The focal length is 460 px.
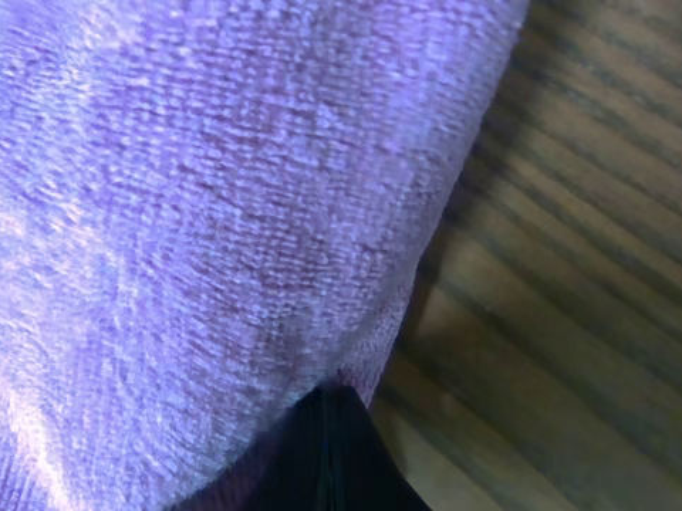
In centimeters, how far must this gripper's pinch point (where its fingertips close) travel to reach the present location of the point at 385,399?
1.8

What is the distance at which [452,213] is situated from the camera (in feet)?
0.326

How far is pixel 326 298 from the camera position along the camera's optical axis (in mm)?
96

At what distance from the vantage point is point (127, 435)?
0.104 m

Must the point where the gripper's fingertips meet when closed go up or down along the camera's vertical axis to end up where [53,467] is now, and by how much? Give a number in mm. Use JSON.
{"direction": "down", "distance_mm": 18}

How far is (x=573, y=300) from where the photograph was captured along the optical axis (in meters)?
0.097

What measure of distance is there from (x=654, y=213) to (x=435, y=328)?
4.9cm

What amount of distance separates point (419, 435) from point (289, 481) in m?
0.052

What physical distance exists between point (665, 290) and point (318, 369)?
0.072 m

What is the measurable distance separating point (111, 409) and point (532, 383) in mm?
94

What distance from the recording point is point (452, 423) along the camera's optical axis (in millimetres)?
104

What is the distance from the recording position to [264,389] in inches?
3.92

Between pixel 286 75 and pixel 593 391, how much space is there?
0.298ft

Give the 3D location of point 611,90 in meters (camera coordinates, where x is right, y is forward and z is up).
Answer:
(0.053, 0.092, 0.033)

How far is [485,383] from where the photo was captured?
0.102 meters

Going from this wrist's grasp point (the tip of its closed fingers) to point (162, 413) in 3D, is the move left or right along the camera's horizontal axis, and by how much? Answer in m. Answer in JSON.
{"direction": "left", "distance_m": 0.036}

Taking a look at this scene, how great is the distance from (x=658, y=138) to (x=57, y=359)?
0.137 m

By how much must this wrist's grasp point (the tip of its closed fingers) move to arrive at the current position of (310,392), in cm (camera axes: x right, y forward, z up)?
(-0.3, 0.2, 0.6)

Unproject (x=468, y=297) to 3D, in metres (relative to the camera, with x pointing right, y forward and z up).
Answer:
(0.027, 0.101, -0.009)

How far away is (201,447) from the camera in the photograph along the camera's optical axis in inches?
4.04

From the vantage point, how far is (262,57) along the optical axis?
0.090 meters

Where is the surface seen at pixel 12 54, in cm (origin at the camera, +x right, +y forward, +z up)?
(-7.3, 9.9, 4.5)
